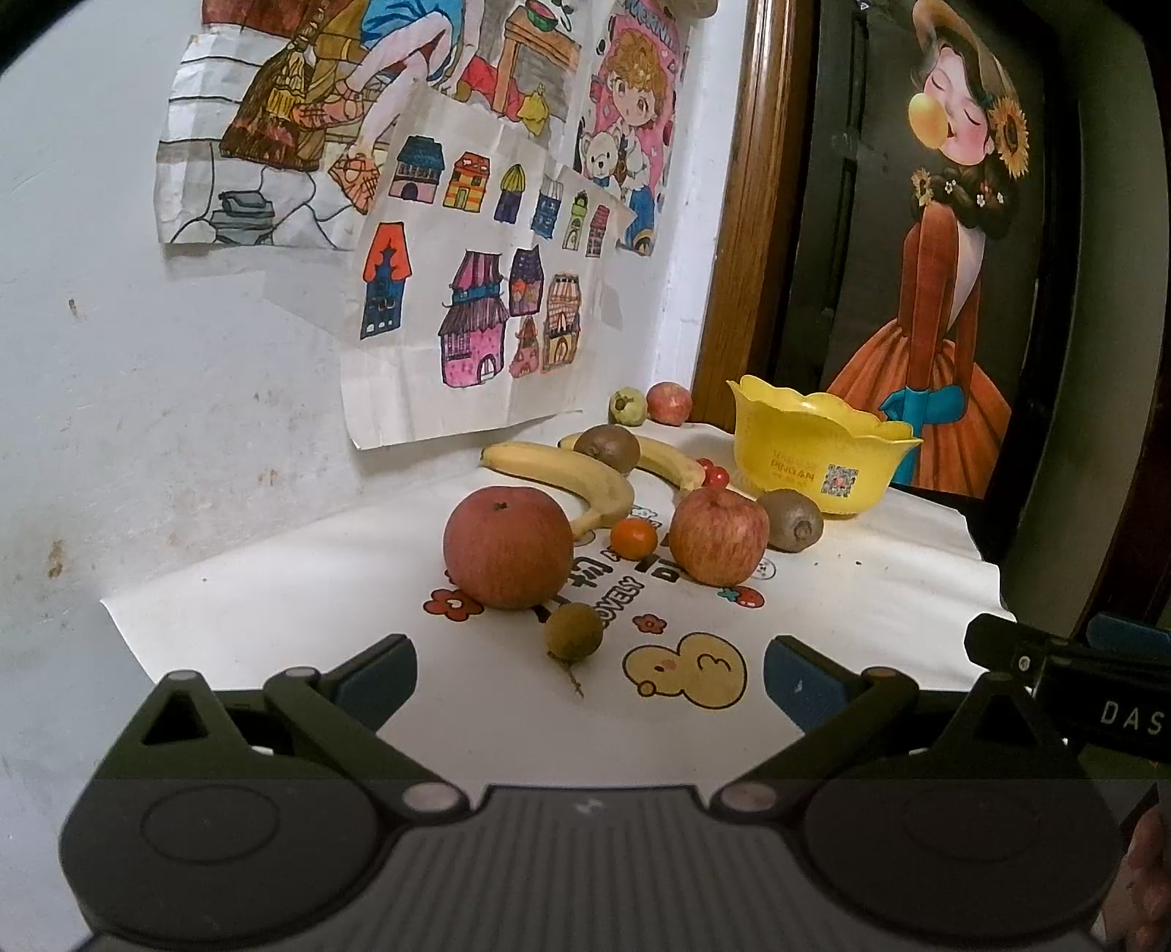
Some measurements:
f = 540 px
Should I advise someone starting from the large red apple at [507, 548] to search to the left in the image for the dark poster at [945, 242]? no
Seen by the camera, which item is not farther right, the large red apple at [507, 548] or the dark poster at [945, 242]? the large red apple
